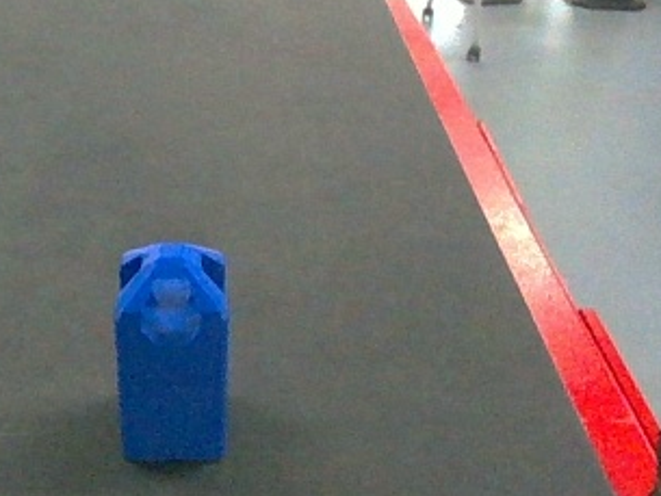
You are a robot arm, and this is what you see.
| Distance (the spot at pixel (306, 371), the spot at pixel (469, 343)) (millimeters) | 94 |
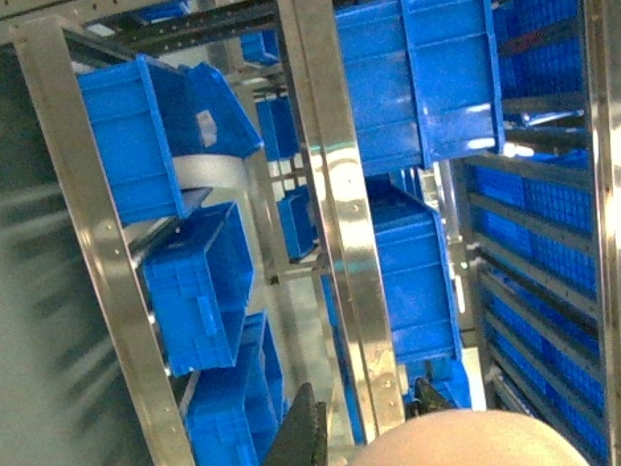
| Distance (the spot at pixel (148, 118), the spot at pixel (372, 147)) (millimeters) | 437 |
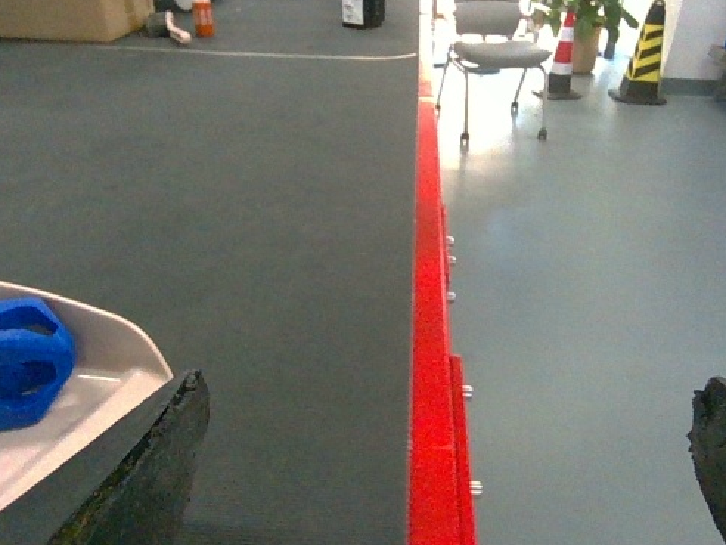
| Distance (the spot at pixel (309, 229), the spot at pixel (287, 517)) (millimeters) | 360 |
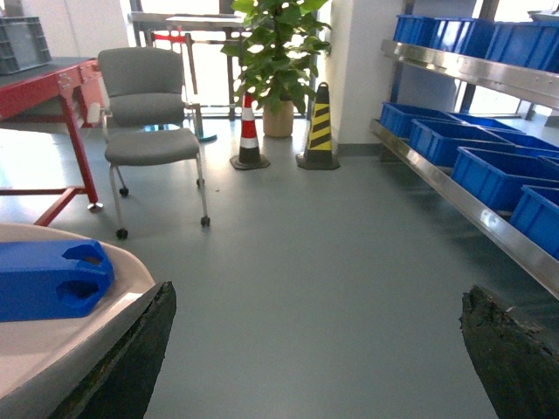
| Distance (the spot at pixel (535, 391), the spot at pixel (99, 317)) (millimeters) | 276 |
